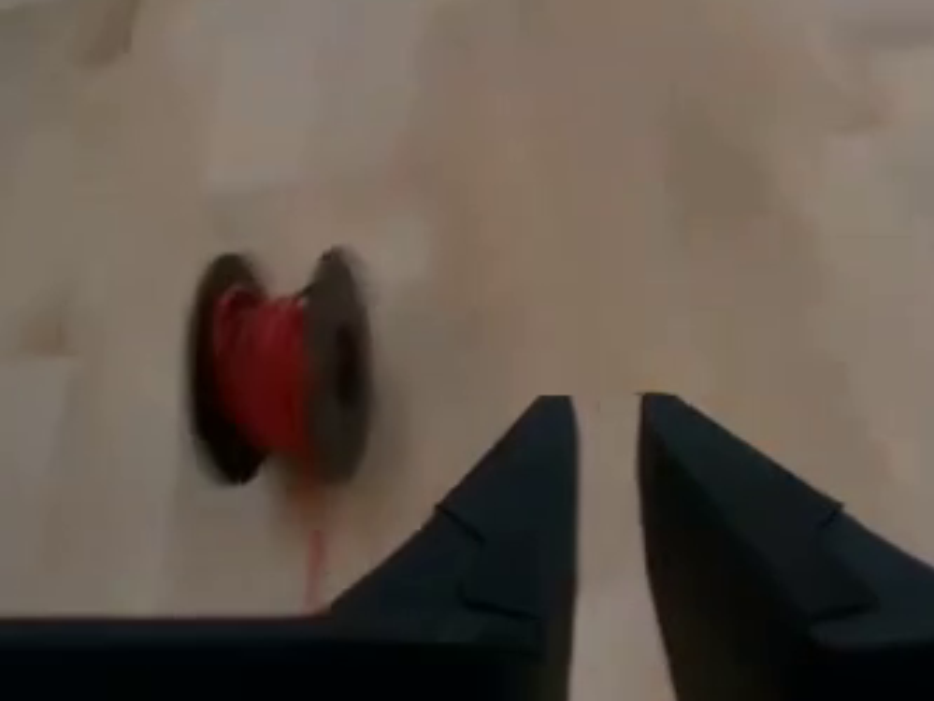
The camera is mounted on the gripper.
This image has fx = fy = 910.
2.9 inches forward along the gripper axis — would that still leave it short of the spool? Write 1 for yes and 0 for no. 1
Which way, and how far, should the hand shift sideways to be centered on the spool (inches)? left by 2.9
